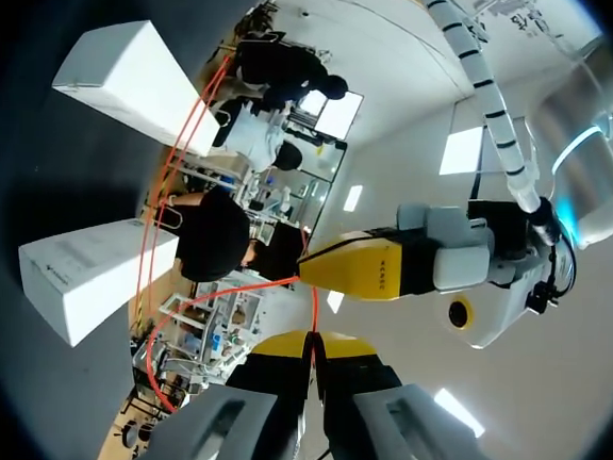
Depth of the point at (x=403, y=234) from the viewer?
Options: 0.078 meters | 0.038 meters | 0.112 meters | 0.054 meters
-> 0.112 meters
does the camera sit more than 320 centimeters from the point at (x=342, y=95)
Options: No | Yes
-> No
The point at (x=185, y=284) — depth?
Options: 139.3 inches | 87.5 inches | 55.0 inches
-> 139.3 inches
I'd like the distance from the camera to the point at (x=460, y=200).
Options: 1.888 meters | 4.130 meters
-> 1.888 meters
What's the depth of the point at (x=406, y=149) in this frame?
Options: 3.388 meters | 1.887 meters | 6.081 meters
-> 3.388 meters
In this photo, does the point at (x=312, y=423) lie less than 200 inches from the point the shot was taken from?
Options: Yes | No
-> Yes
